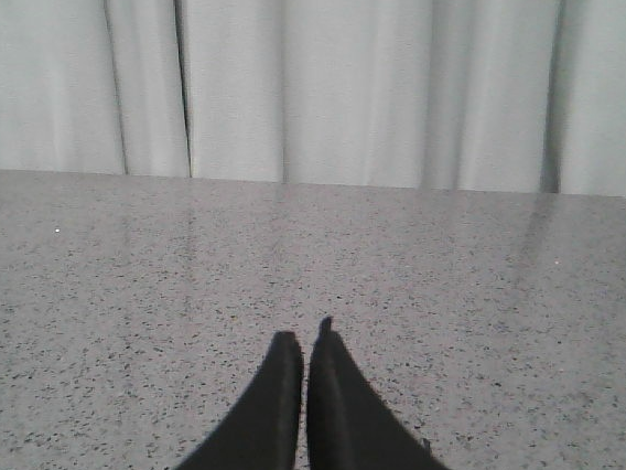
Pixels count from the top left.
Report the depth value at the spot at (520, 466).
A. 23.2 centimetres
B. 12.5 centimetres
A
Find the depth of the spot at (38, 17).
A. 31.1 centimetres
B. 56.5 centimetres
B
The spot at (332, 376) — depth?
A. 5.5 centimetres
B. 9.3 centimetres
B
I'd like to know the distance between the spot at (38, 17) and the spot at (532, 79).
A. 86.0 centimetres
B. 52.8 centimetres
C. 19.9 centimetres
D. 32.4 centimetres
B
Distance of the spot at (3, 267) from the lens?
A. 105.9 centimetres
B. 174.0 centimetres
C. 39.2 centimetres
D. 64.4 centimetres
C
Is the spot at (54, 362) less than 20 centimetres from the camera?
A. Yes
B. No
B
